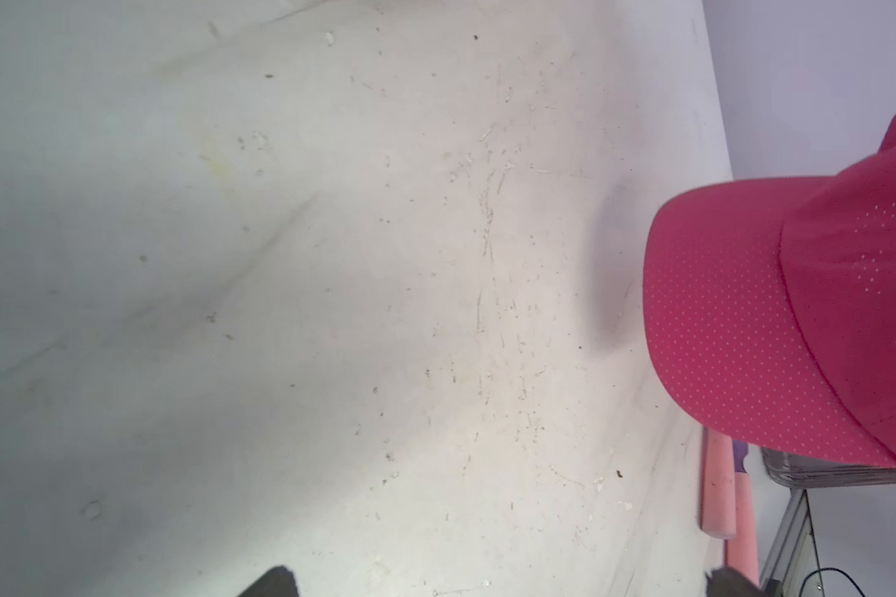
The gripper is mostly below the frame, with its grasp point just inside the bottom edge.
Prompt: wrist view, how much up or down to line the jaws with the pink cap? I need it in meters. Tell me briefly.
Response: Around 0.016 metres up, I think.

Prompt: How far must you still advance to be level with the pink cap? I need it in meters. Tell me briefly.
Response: Estimated 0.099 metres.

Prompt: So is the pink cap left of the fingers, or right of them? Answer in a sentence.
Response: For the pink cap, it's right.

